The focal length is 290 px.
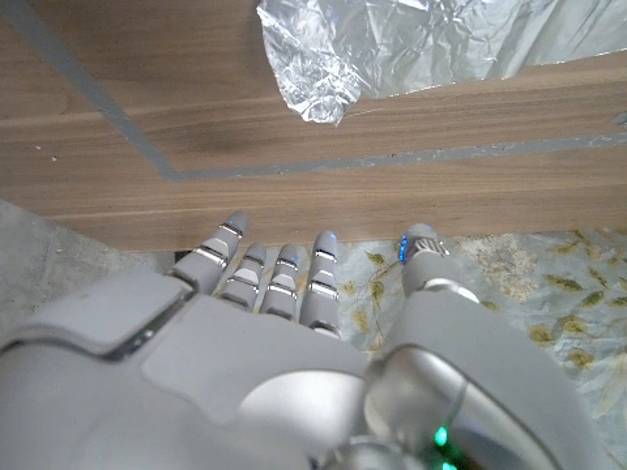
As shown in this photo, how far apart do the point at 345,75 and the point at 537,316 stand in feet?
1.524

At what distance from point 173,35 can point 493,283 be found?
519 mm

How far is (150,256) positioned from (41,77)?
453 millimetres

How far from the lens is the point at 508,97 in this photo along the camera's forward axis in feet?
0.748

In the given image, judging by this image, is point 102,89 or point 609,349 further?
point 609,349

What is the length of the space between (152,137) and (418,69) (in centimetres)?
21.5

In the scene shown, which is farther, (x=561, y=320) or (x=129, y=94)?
(x=561, y=320)

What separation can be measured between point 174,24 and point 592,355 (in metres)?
0.608

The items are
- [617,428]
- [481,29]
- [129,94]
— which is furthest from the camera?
[617,428]

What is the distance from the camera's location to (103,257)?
1.581ft

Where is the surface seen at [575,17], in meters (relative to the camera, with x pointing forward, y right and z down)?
(0.175, 0.147, -0.113)

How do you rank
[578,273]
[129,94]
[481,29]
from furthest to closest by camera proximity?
[578,273] → [129,94] → [481,29]

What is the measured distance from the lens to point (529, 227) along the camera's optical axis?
0.494m

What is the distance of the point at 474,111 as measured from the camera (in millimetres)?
240

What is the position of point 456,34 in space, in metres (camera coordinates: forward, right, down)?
(0.180, 0.084, -0.109)

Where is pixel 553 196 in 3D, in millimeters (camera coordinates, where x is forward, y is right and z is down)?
(389, 307, -45)

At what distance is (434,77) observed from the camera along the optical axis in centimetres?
20.7

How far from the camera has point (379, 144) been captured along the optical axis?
27.0cm

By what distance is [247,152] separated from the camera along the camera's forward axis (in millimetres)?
271

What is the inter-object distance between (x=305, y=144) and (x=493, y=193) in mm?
257

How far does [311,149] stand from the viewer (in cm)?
27.2

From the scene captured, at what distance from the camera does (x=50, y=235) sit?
1.271 feet

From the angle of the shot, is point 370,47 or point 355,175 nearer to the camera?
point 370,47
